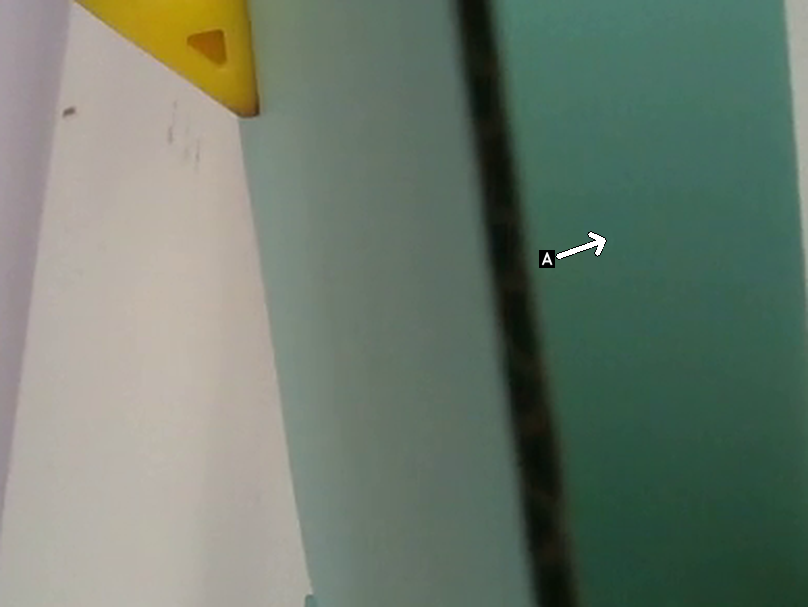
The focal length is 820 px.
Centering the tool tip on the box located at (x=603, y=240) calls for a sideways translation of 1.7 cm right.
